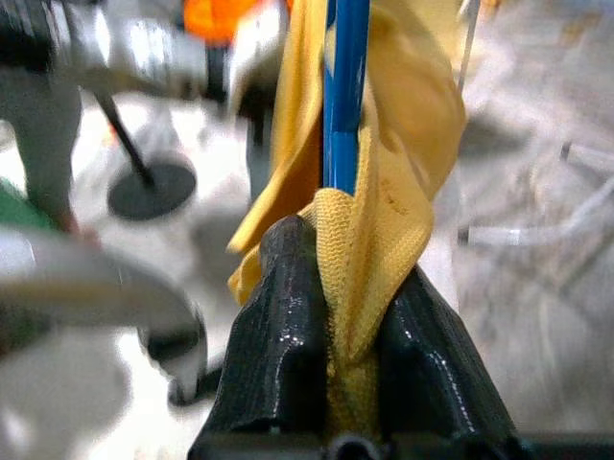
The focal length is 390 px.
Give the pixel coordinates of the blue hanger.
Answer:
[345,86]

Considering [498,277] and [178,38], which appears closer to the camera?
[178,38]

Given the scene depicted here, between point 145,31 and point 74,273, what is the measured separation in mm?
262

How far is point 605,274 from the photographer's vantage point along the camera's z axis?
97.2cm

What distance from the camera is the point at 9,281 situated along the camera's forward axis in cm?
37.0

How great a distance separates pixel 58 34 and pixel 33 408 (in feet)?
3.121

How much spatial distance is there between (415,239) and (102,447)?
102.0 cm

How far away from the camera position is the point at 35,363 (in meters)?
0.955

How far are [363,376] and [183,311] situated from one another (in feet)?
1.897

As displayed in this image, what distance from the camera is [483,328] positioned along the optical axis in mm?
918

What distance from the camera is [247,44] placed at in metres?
0.303

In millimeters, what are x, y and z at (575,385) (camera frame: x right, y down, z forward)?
(588, 350, 846)

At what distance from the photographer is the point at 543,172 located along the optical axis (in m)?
1.182

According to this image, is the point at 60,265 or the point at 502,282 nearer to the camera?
the point at 60,265

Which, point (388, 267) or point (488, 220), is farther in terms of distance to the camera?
point (488, 220)

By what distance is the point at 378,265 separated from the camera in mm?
64

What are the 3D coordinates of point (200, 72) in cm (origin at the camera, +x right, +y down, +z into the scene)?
(-8.7, -12.6, 31.6)

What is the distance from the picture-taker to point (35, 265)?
387 mm
